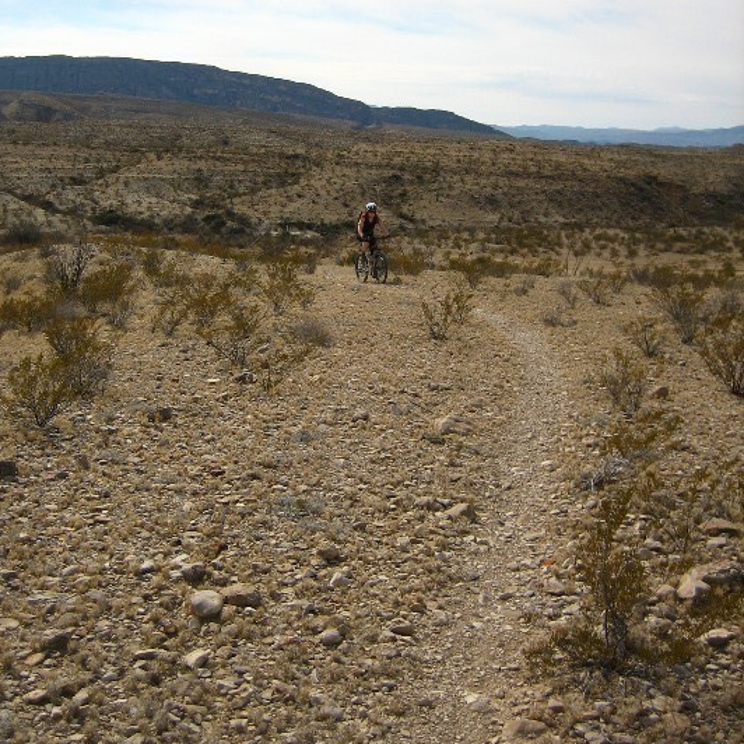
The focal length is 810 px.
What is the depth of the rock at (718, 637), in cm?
550.4
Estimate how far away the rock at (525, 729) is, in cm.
493.4
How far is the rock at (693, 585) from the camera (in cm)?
602.7
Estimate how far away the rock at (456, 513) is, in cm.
777.0
